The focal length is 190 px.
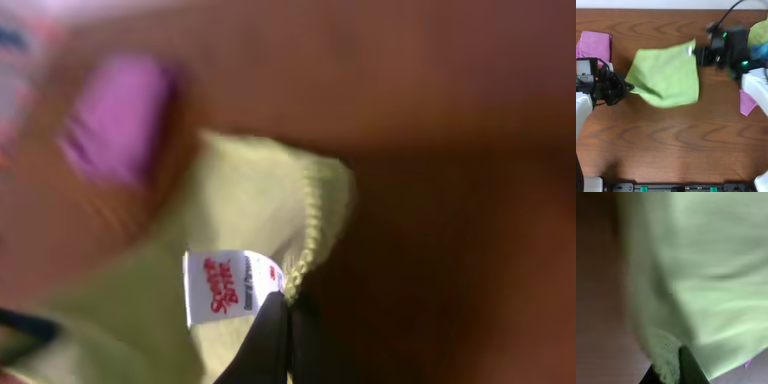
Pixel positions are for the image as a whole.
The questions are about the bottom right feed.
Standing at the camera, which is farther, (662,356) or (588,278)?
(588,278)

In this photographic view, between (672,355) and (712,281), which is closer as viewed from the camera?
(672,355)

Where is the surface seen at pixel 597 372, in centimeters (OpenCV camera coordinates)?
(-7.3, 8.2, 18.6)

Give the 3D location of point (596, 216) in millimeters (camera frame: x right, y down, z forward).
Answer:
(-55, -52, 139)

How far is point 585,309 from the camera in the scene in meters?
0.157

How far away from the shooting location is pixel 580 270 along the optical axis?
0.144 metres

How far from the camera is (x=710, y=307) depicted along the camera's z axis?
243 mm

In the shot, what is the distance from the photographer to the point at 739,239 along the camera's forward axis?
216mm

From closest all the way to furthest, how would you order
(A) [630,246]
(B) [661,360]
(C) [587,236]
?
(B) [661,360], (C) [587,236], (A) [630,246]

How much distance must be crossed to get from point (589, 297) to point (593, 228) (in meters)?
0.054

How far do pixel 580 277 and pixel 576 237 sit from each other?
2.9cm

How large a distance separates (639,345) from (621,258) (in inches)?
4.06

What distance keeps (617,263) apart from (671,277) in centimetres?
5.2

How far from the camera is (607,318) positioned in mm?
174

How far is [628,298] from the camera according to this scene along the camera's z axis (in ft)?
0.585

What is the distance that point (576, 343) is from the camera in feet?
0.527

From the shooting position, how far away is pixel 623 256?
0.530 feet

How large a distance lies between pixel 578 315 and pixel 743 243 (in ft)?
0.609

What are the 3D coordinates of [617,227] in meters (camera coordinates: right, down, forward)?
(-0.042, -0.047, 0.150)

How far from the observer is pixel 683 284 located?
7.88 inches

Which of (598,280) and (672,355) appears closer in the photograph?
(672,355)

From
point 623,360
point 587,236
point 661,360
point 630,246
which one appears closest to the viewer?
point 661,360

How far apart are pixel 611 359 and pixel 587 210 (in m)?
0.140
